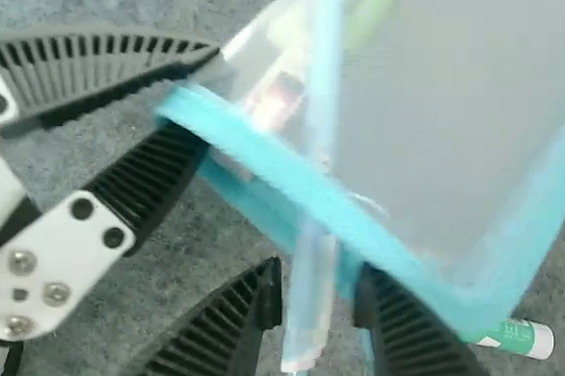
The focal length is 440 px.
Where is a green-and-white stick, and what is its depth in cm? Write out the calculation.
Position in the image: (513, 337)
Edge pixels: (505, 350), (512, 320)
Span in pixels = √((512 − 505)² + (350 − 320)²) = 31 px
Actual span ≈ 1.8 cm
Distance from the camera = focal length × actual span ÷ span in pixels = 440 × 1.8 ÷ 31 = 25.5 cm
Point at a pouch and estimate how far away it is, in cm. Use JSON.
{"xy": [469, 98], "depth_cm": 19.2}
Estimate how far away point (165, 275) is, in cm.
24.4
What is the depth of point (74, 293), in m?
0.124
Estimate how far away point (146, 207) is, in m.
0.142
